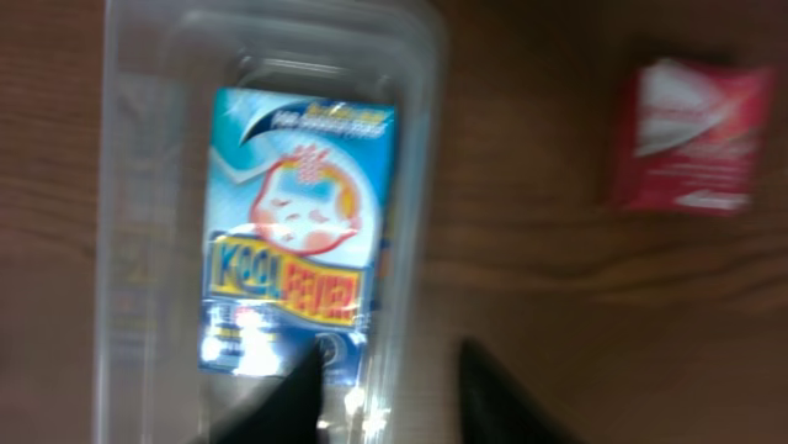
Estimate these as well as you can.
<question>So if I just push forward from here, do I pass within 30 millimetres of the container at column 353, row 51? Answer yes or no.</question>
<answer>No</answer>
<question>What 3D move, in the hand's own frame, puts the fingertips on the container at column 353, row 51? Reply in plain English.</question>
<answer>The TCP reaches the container at column 353, row 51 after a tool-frame translation of 24 millimetres left, 64 millimetres up and 200 millimetres forward.</answer>
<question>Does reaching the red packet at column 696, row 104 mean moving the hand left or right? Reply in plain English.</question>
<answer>Confirmed: right.</answer>
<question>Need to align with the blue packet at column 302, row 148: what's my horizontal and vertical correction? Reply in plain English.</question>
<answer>51 millimetres left and 14 millimetres up in the end effector's frame.</answer>
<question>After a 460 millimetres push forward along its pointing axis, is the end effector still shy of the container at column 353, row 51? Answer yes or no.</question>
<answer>No</answer>
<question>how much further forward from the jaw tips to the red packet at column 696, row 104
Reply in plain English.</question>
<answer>Around 167 millimetres to go.</answer>
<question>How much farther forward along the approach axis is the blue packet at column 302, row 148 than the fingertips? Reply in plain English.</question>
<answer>The blue packet at column 302, row 148: 150 millimetres.</answer>
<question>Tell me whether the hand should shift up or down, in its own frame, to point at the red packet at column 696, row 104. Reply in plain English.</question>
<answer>To aim directly at the red packet at column 696, row 104, the end effector must shift, in its own frame, up.</answer>
